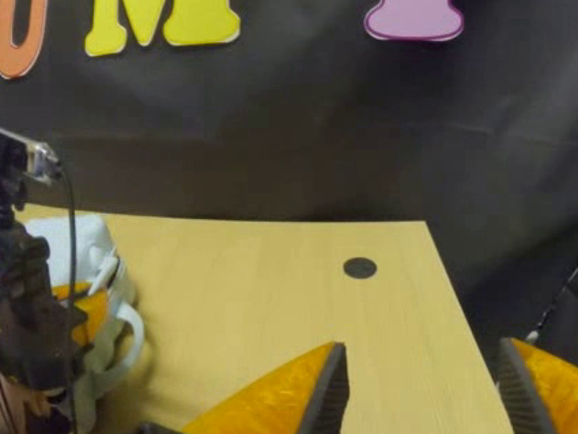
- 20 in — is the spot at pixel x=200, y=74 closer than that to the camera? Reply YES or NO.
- NO
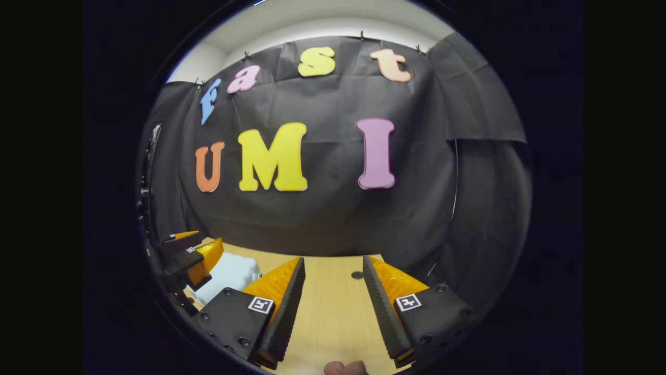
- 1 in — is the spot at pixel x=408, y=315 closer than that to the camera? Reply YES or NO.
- NO
